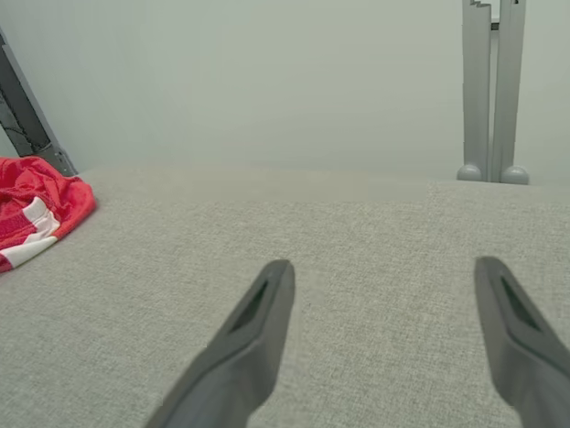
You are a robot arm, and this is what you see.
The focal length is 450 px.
[request] Report the depth value at the spot at pixel (99, 136). Use mm. No need to be exact. Use a full sentence.
[reply] The photo places the spot at pixel (99, 136) at a depth of 1113 mm.
[request] Report the depth value at the spot at pixel (386, 179). Use mm. No need to be exact. Use a full sentence.
[reply] The photo places the spot at pixel (386, 179) at a depth of 426 mm.
[request] Report the depth value at the spot at pixel (253, 146). Use mm. No need to be exact. Use a full sentence.
[reply] The photo places the spot at pixel (253, 146) at a depth of 891 mm.
[request] Report the depth value at the spot at pixel (368, 192). Use mm. No need to be exact. Use a full sentence.
[reply] The photo places the spot at pixel (368, 192) at a depth of 402 mm.
